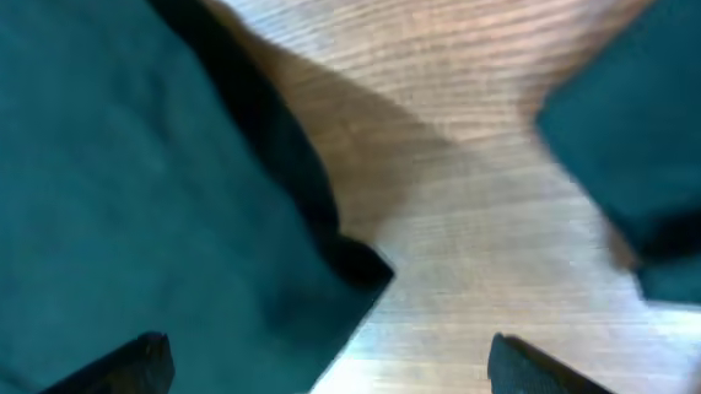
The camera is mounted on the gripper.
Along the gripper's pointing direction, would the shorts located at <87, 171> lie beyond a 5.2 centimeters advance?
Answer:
yep
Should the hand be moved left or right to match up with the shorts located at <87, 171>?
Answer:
To grasp the shorts located at <87, 171>, the jaws have to slide left.
